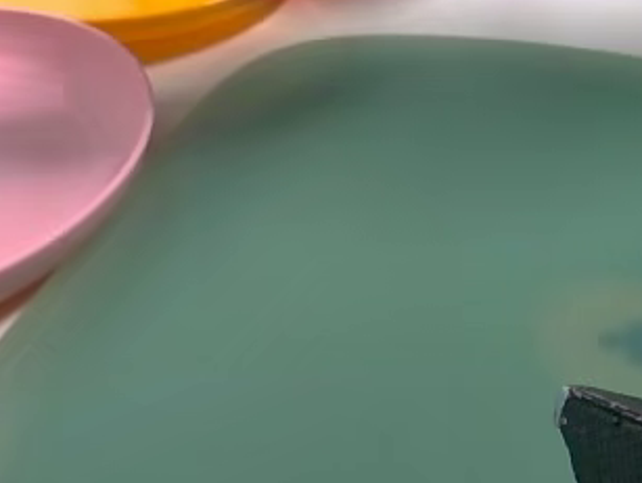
Operator: Looking at this photo, what's the depth of the point at (x=375, y=337)?
Options: 0.429 meters | 0.837 meters | 0.220 meters
Robot: 0.220 meters
Operator: Which sits closer to the camera, the point at (x=291, y=339) or the point at (x=264, y=3), in this frame?
Options: the point at (x=264, y=3) | the point at (x=291, y=339)
Robot: the point at (x=291, y=339)
Operator: What's the distance to the point at (x=44, y=438) from the camera position?
Options: 0.022 meters | 0.190 meters | 0.046 meters | 0.093 meters
Robot: 0.190 meters
Operator: Give the depth of the point at (x=212, y=258) relative to the camera.
Options: 0.511 meters | 0.246 meters
Robot: 0.246 meters
Operator: How much further from the camera does the point at (x=164, y=97) appear to be than the point at (x=105, y=377)?
Options: 0.124 meters | 0.214 meters
Robot: 0.124 meters
Operator: What's the length of the vector from the point at (x=264, y=3) to the point at (x=291, y=339)?
Options: 1.595 meters | 0.410 meters | 0.809 meters | 0.208 meters
Robot: 0.208 meters
Operator: Estimate, in the real 3D scene, the distance from the point at (x=164, y=97) to the point at (x=105, y=377).
Options: 0.284 meters | 0.154 meters
Robot: 0.154 meters
